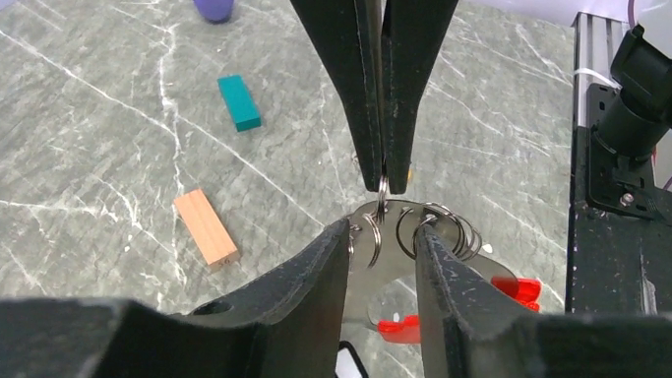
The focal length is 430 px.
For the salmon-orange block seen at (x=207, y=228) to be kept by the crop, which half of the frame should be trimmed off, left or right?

Right.

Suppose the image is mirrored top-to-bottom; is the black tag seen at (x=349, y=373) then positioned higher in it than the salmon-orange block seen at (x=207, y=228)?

Yes.

